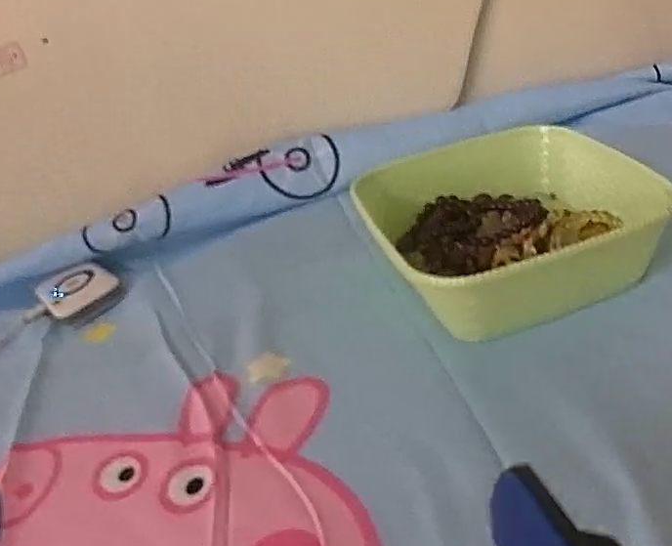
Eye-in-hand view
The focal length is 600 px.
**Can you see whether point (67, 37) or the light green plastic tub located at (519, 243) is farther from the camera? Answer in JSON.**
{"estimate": "point (67, 37)"}

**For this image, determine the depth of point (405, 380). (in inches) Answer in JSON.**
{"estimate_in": 12.2}

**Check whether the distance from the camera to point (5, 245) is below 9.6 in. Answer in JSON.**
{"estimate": false}

